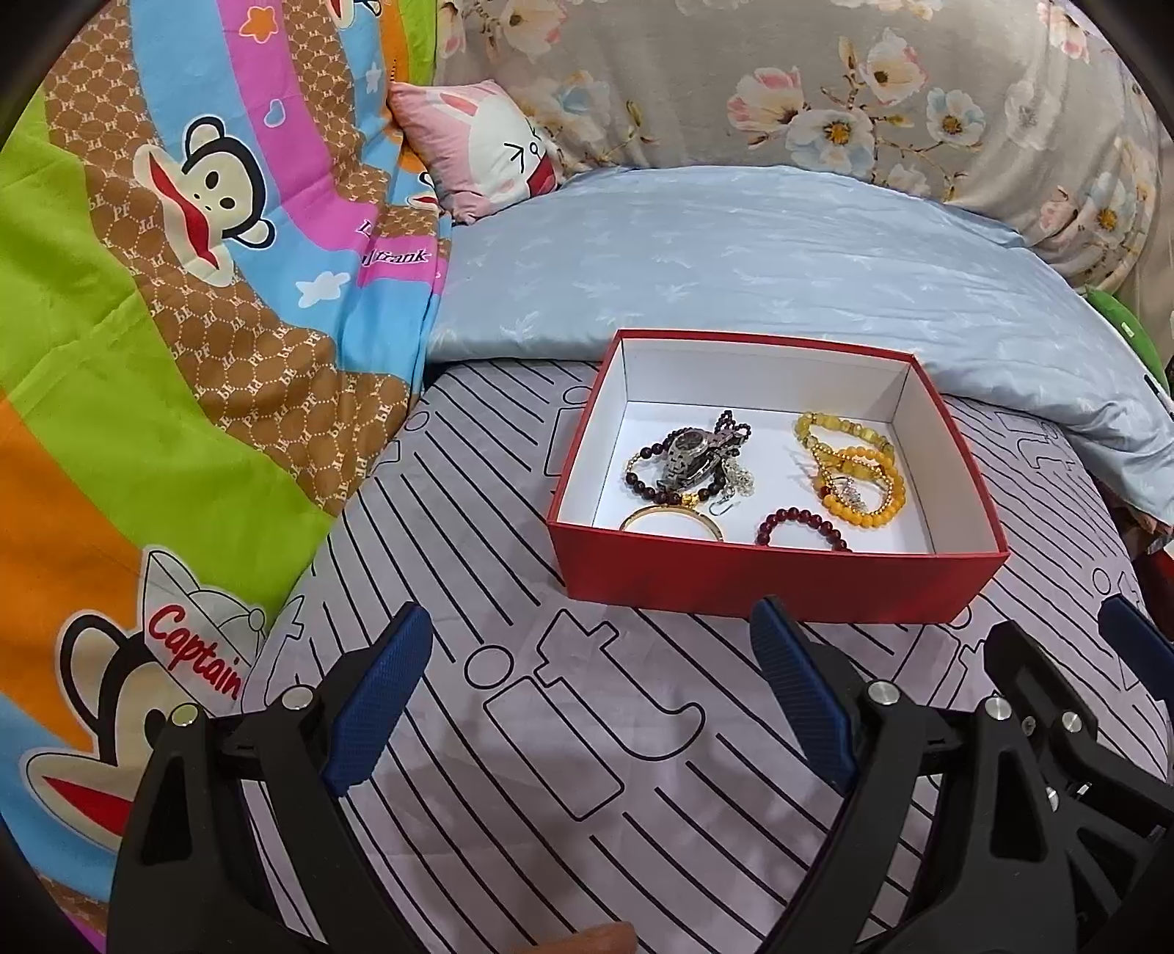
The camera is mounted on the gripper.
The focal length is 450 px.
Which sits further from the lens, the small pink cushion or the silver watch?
the small pink cushion
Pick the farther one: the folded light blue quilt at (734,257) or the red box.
the folded light blue quilt
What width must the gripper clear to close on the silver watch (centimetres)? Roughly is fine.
about 3 centimeters
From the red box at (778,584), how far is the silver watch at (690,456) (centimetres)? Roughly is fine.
about 11 centimeters
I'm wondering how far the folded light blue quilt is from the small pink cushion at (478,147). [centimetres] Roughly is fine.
about 57 centimeters
